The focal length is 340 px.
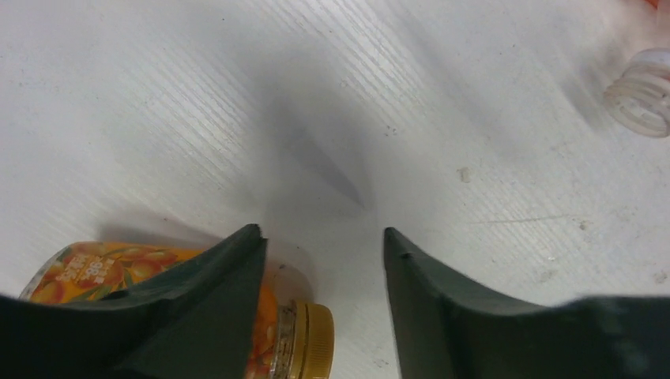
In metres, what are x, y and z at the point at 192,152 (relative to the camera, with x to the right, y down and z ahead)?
(-0.061, -0.018, 0.149)

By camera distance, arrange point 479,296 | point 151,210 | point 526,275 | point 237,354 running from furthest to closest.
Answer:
1. point 526,275
2. point 151,210
3. point 237,354
4. point 479,296

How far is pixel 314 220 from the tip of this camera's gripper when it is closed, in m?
0.01

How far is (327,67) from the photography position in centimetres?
13.8

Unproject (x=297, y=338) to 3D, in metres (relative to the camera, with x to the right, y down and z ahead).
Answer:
(-0.016, 0.063, 0.149)

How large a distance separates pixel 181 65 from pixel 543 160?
0.16 meters

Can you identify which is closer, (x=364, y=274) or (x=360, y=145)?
(x=360, y=145)

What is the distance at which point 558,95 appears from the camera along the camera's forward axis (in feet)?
0.48

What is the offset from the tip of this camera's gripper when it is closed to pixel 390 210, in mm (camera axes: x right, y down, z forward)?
(33, -9, 14)

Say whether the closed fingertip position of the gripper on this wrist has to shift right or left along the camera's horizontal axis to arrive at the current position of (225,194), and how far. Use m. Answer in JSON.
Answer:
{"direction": "left", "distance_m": 0.044}

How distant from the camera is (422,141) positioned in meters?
0.15

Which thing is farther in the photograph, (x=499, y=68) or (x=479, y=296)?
(x=499, y=68)

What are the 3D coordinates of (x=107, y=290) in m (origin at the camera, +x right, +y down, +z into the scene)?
(-0.084, 0.036, 0.126)

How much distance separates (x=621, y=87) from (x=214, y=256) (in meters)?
0.15

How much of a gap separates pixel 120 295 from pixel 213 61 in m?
0.10

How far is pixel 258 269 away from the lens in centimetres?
13.5

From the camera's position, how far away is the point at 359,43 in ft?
0.45

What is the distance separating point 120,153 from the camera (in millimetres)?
147

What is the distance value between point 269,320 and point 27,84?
5.43 inches

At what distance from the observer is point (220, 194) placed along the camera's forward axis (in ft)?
0.51

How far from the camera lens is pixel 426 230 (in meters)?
0.17

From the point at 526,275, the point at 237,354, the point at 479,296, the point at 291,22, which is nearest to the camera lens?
the point at 479,296

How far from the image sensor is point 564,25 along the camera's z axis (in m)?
0.14

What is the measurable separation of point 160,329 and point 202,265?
0.110 feet

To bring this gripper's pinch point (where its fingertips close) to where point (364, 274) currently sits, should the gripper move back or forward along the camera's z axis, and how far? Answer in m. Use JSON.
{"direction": "forward", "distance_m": 0.027}

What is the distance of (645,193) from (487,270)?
8.4 centimetres

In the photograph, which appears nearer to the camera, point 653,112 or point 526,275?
point 653,112
